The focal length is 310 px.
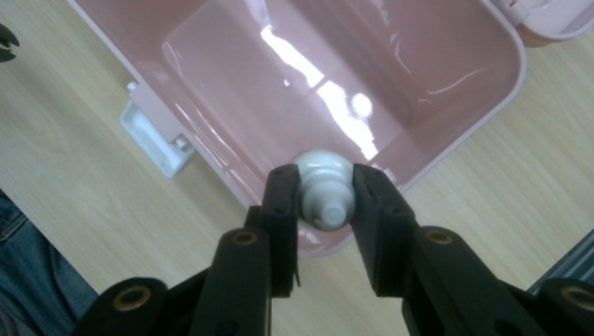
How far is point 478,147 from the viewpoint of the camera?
27.7cm

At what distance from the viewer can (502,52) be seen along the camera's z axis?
0.514 feet

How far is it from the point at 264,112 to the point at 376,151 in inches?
4.19

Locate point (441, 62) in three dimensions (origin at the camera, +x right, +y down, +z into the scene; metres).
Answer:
(0.098, -0.071, 0.204)

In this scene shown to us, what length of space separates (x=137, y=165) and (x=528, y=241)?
36.3cm

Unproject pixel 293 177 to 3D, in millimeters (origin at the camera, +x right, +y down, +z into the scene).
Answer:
(-1, 3, 98)

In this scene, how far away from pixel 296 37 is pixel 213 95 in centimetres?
9.1

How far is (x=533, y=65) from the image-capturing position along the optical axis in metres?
0.278

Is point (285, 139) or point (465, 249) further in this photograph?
point (285, 139)

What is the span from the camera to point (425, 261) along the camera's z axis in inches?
2.46

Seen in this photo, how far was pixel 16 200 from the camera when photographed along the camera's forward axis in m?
0.270

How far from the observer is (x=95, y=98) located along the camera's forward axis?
272mm

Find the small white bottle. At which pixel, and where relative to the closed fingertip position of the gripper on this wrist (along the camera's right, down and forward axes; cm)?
(322, 189), offset (-0.1, 0.0, -1.6)

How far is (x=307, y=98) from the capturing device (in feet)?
0.895

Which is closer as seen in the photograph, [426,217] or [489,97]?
[489,97]

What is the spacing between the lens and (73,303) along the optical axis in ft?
1.075

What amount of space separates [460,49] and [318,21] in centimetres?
13.5

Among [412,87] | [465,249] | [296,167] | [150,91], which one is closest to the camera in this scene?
[465,249]
